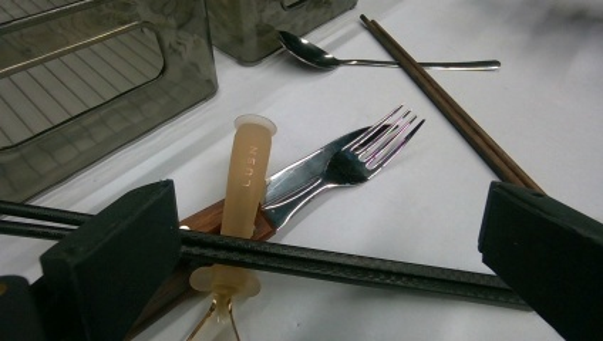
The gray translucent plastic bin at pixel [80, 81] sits 0.201 meters from the camera.
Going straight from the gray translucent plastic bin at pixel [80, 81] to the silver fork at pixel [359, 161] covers 0.188 meters.
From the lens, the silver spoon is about 0.224 meters away.
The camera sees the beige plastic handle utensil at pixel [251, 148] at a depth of 0.142 meters.
